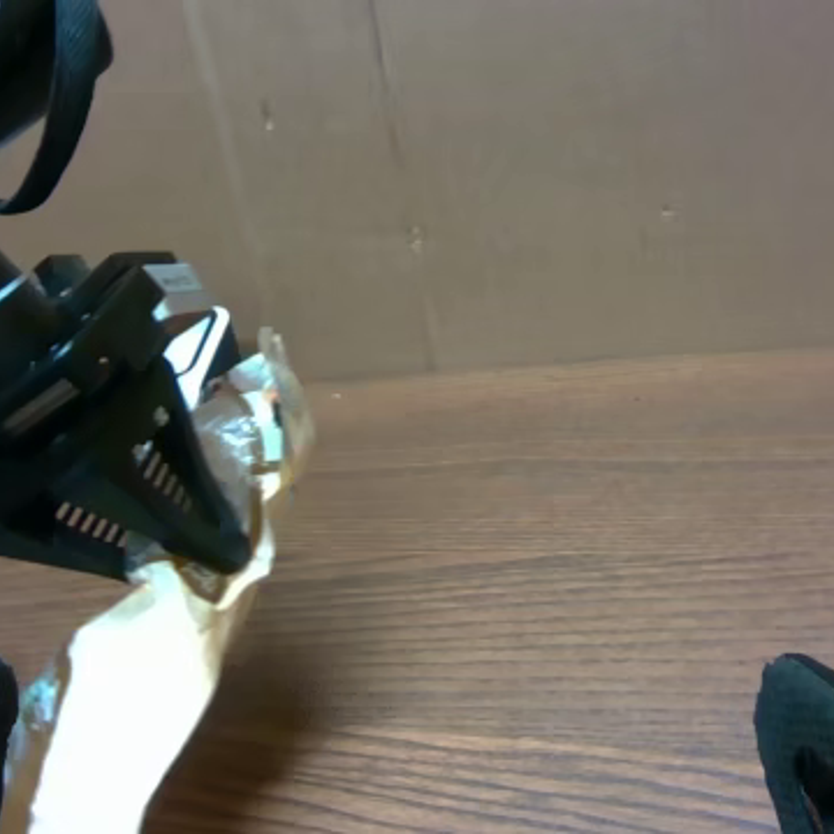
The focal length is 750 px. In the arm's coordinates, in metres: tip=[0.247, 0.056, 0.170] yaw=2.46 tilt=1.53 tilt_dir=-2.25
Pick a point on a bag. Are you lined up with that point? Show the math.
Bag: pixel (140, 675)
Going straight down, the gripper lands: below the image
Gap right in the image ≈ -0.099 m
Gap up in the image ≈ 0.105 m
Image right, in the arm's axes = (cos(yaw), sin(yaw)) = (cos(2.46), sin(2.46)) = (-0.777, 0.630)
Image up, in the arm's axes = (-sin(yaw), cos(yaw)) = (-0.630, -0.777)
Move = gap right × image right + gap up × image up = -0.099 × (-0.777, 0.630) + 0.105 × (-0.630, -0.777) = (0.011, -0.144) m
New position = tip + move = (0.247, 0.056) + (0.011, -0.144) = (0.258, -0.088) m
Distance to move = √(0.011² + (-0.144)²) = 0.144 m
Lined up (within 0.02 m)? 0.144 ≥ 0.02, so no
